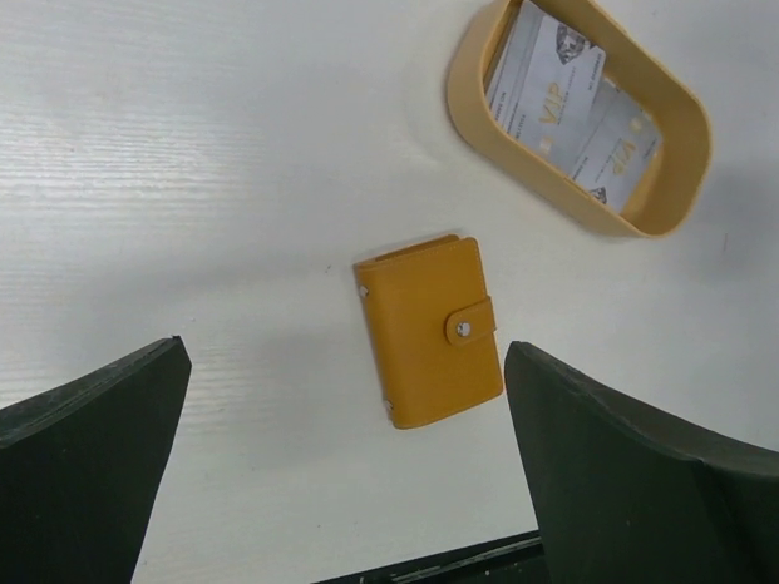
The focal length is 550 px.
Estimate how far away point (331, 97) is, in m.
0.306
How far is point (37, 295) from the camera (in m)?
0.261
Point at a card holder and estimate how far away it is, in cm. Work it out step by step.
Position in the image: (429, 311)
Edges: (413, 246), (453, 414)
Apparent size = sqrt((453 - 413)^2 + (414 - 246)^2) = 173 px
Real size: about 10.7 cm
Depth = focal length * real size / apparent size = 550 * 10.7 / 173 = 34.0 cm
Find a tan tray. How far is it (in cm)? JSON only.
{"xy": [651, 217], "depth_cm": 38.5}
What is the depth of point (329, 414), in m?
0.325
